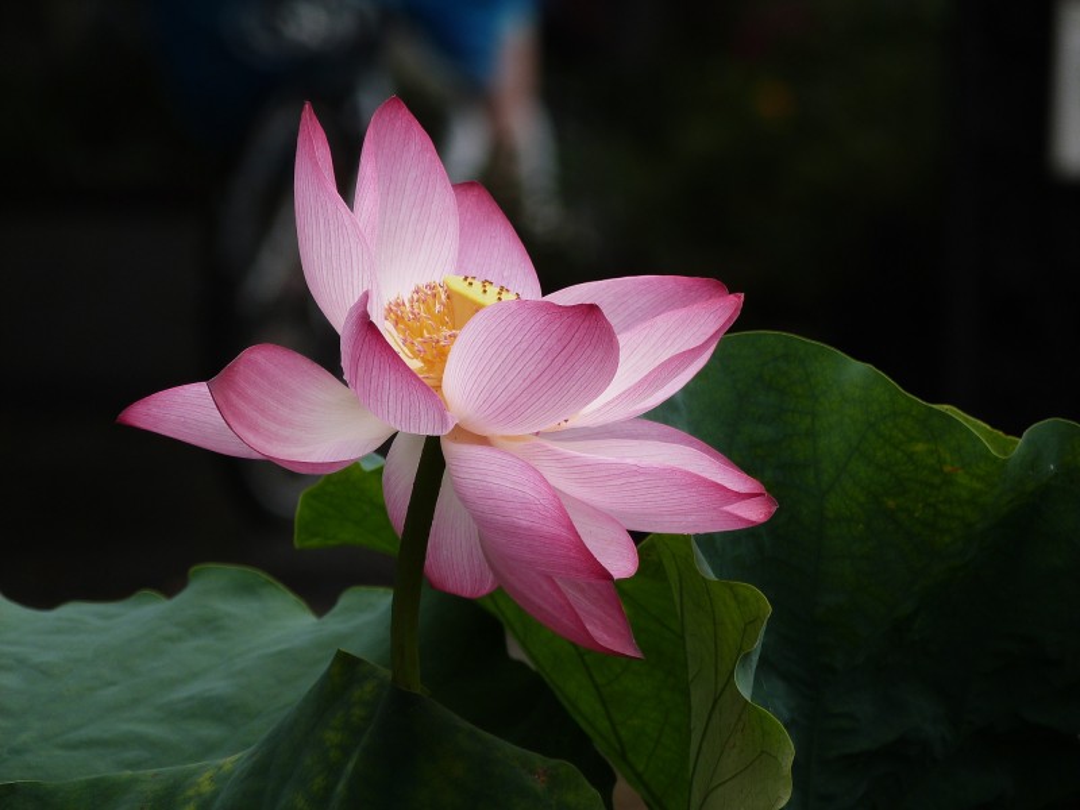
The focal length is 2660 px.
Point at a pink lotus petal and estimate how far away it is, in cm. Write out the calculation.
Location: (647, 477)
Endpoints: (493, 442), (774, 506)
Span in pixels = √((774 - 493)² + (506 - 442)²) = 288 px
Real span ≈ 8.6 cm
Depth = focal length · real span / span in pixels = 2660 · 8.6 / 288 = 79.4 cm
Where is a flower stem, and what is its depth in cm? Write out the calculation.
Location: (415, 566)
Endpoints: (398, 687), (431, 436)
Span in pixels = √((431 - 398)² + (687 - 436)²) = 253 px
Real span ≈ 7.5 cm
Depth = focal length · real span / span in pixels = 2660 · 7.5 / 253 = 78.9 cm
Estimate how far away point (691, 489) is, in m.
0.778
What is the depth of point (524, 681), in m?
0.964
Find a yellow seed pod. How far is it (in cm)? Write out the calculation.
Location: (473, 296)
Endpoints: (450, 299), (519, 294)
Span in pixels = √((519 - 450)² + (299 - 294)²) = 69 px
Real span ≈ 2.2 cm
Depth = focal length · real span / span in pixels = 2660 · 2.2 / 69 = 84.8 cm
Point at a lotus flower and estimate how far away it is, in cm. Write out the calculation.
Location: (481, 390)
Endpoints: (303, 261), (745, 525)
Span in pixels = √((745 - 303)² + (525 - 261)²) = 515 px
Real span ≈ 15.6 cm
Depth = focal length · real span / span in pixels = 2660 · 15.6 / 515 = 80.6 cm
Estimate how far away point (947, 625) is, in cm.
90.0
